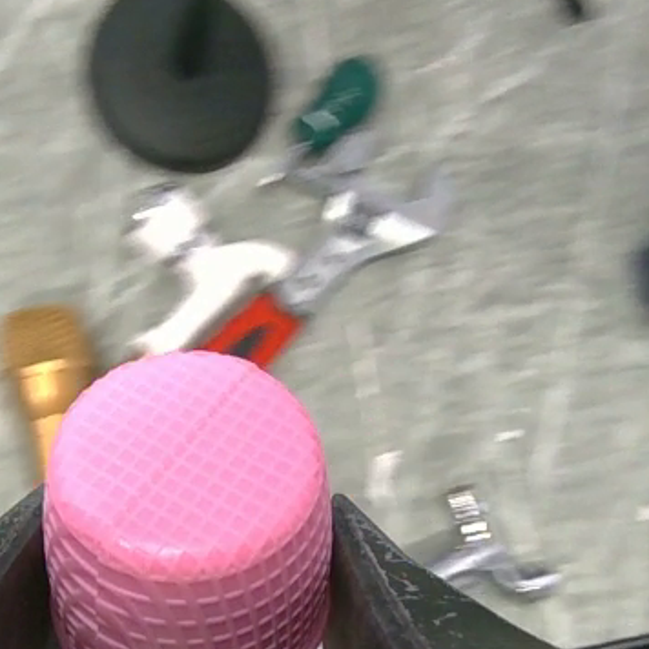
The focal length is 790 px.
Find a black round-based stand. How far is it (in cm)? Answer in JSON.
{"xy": [181, 79], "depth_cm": 42.8}
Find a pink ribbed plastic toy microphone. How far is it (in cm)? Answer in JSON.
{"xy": [186, 484], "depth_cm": 9.5}
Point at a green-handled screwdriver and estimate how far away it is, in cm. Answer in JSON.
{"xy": [341, 106], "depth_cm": 43.3}
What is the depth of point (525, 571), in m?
0.460
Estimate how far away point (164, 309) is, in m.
0.437
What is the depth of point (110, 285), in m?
0.433
